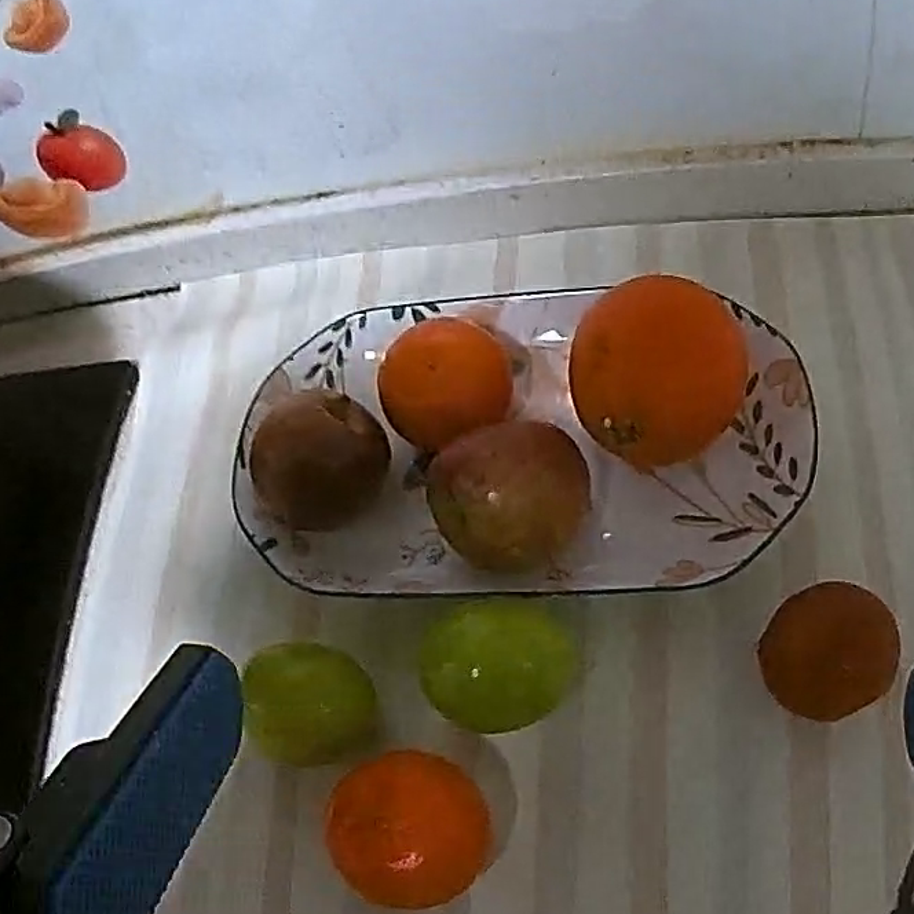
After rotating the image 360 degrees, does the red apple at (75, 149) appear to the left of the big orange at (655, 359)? yes
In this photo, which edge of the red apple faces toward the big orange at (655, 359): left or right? right
